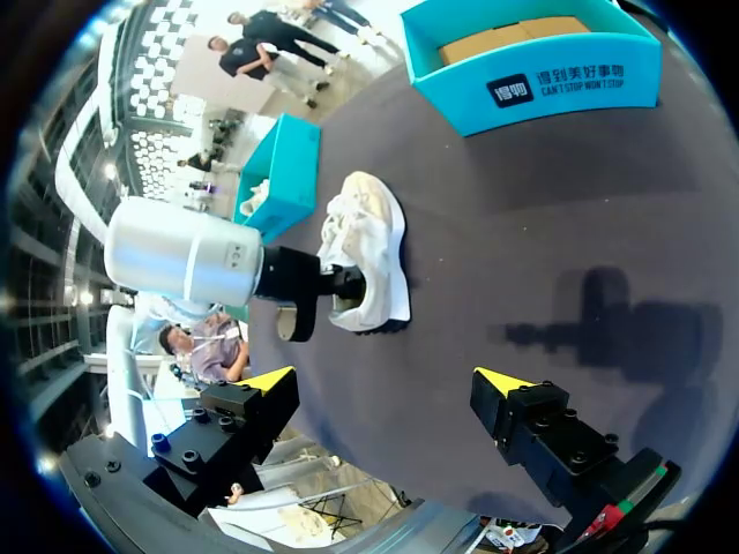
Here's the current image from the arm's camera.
Find the distance between the spot at (360, 262) and the spot at (567, 154). Use centimeters.
~33.5 cm
whats closer to the camera the spot at (567, 154) or the spot at (323, 487)
Going with the spot at (567, 154).
Camera distance of the spot at (189, 292)? Use centimeters.
Depth: 19.2 cm.
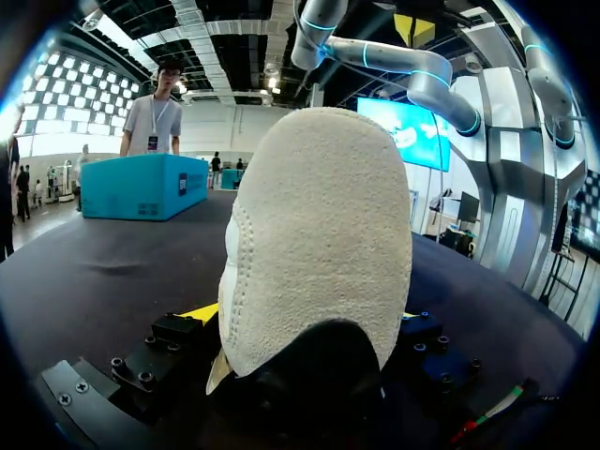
Find the distance between the spot at (311, 83) and the spot at (401, 109). Use centimeters.
~473.7 cm
whats closer to the camera the spot at (248, 205) or the spot at (212, 79)
Going with the spot at (248, 205).
Camera distance of the spot at (183, 90)? Use centimeters.
Depth: 445.3 cm.
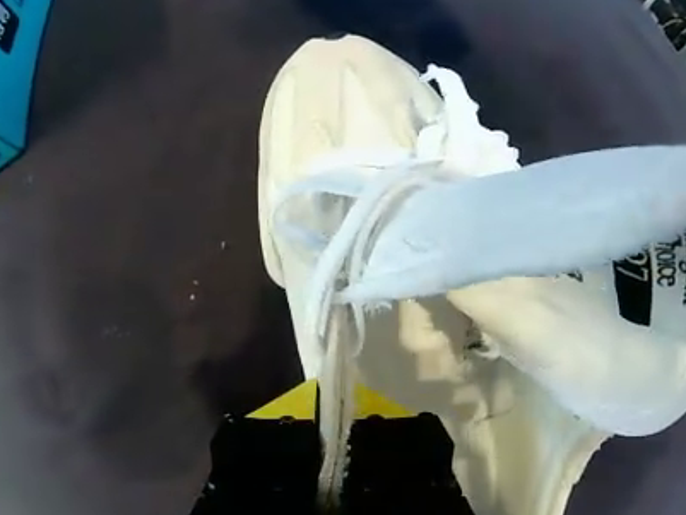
Find the distance between the spot at (271, 337) and the spot at (74, 349). Use centimeters.
~12.9 cm
whats closer to the camera the spot at (271, 337) or the spot at (488, 9)
Going with the spot at (271, 337).
Camera distance of the spot at (74, 349)? Use centimeters.
Depth: 17.2 cm.
